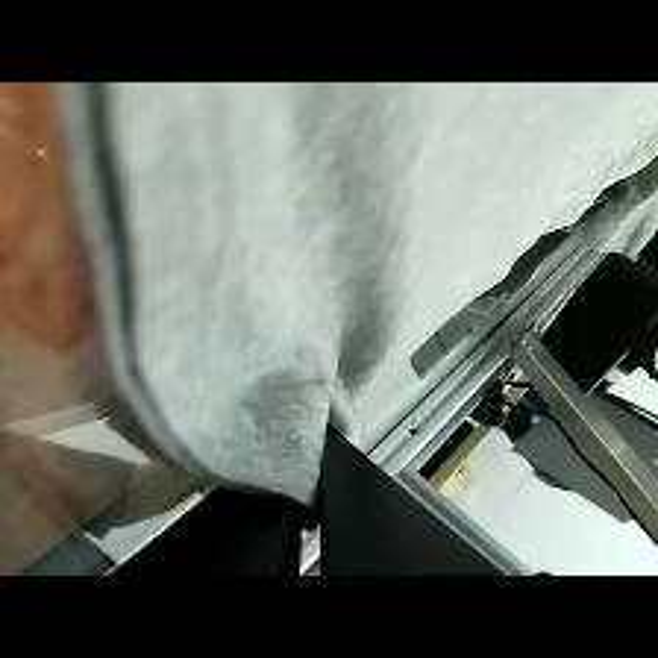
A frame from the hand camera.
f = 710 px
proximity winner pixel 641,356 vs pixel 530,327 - pixel 530,327
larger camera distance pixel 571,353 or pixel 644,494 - pixel 571,353
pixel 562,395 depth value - 21 inches
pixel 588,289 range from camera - 26 inches
